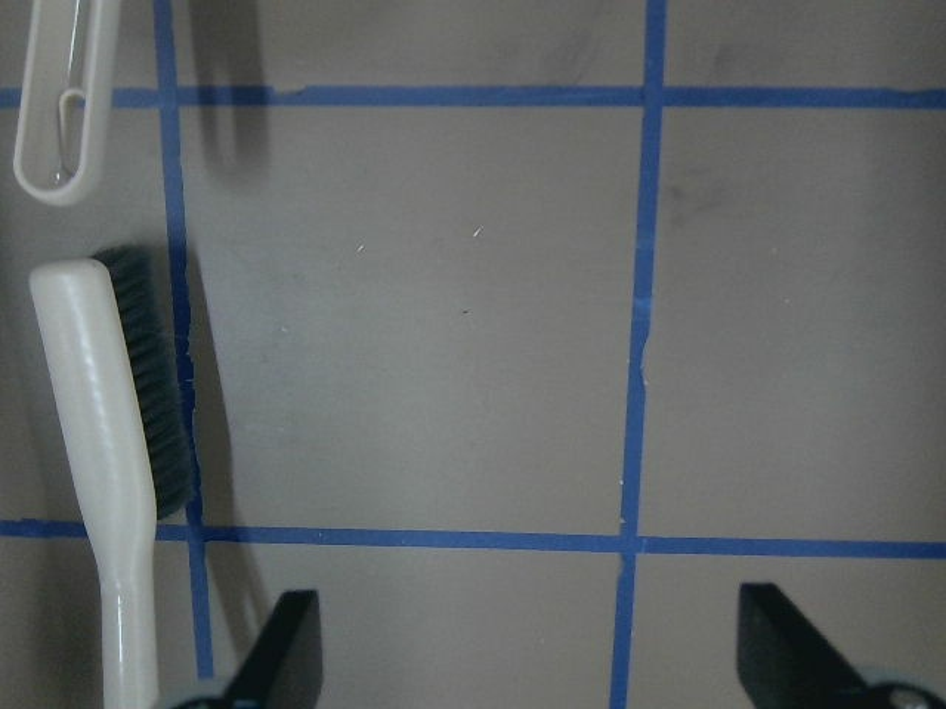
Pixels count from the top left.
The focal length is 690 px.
What's the approach distance from the fingertips to the handle at 74,33? Report lengths in inches.

5.1 inches

up or down in the cam view to aim at the handle at 74,33

up

State the lateral offset of the handle at 74,33 with respect to the gripper tips. Report lengths in inches.

left: 6.8 inches

